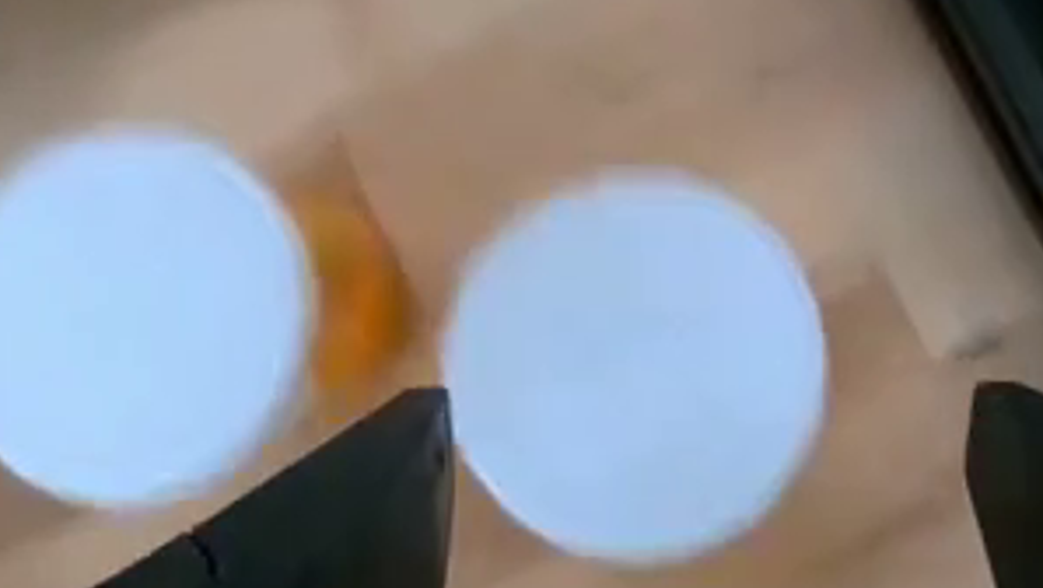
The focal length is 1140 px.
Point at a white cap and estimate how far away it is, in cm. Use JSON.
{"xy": [127, 271], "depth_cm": 13.6}
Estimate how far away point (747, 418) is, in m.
0.124
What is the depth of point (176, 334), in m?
0.136
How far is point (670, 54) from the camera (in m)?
0.200
